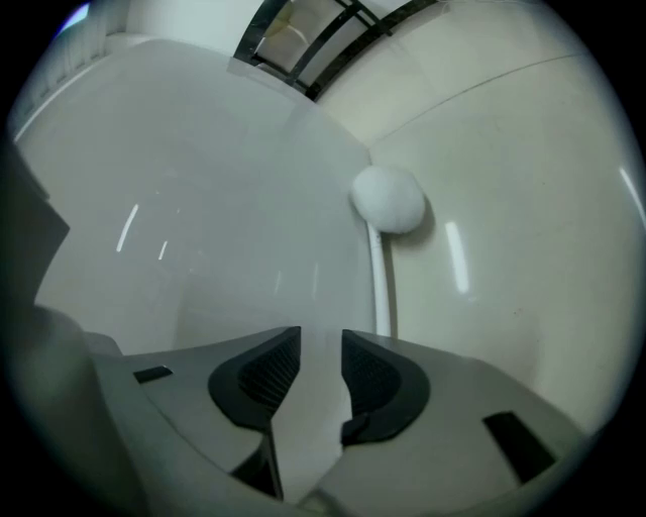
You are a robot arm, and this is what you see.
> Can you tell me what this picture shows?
A gripper with two dark-tipped jaws faces a glossy pale surface, where a white object with a rounded head and a thin stem lies near a corner.
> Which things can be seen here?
A two-jawed gripper, a white round-headed object with a thin stem, glossy pale surfaces, and a curved black frame at the top.
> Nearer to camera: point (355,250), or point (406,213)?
point (406,213)
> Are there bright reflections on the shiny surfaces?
Yes, several bright streaks.
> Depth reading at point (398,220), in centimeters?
~19.4 centimeters
